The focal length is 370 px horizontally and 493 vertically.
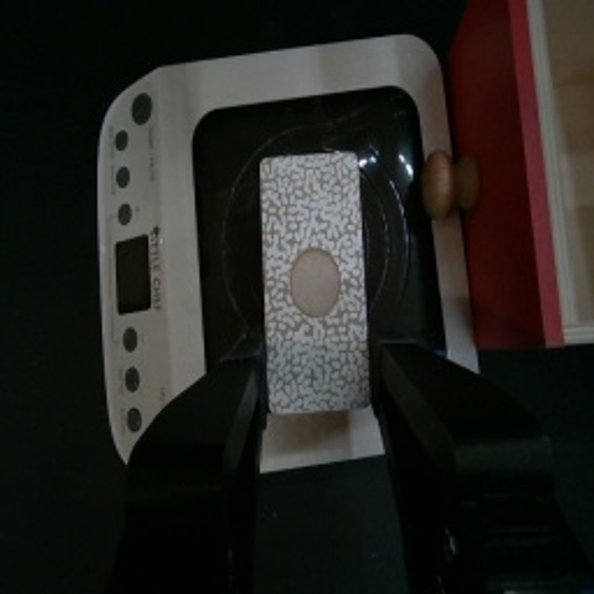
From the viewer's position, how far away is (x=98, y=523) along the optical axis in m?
0.181

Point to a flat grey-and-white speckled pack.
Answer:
[321,267]

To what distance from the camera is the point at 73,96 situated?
0.204 m

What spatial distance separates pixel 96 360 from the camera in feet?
0.618

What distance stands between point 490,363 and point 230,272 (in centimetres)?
13.6

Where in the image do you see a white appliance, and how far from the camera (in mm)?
(165, 258), 181 mm

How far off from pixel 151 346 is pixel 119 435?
3.7 centimetres

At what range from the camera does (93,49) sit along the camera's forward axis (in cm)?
20.7

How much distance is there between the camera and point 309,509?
177mm

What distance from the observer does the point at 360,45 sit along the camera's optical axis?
18.7cm

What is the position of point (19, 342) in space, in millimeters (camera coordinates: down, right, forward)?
(19, -148, 191)

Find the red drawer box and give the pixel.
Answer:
(497, 165)

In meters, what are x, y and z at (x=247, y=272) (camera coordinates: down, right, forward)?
(-0.008, -0.025, 0.180)

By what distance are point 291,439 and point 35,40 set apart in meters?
0.222

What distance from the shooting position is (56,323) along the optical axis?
0.191 metres

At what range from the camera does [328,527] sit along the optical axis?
17.6 centimetres

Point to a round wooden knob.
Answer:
(442, 184)

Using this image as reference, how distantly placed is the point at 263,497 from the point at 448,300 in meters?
0.114
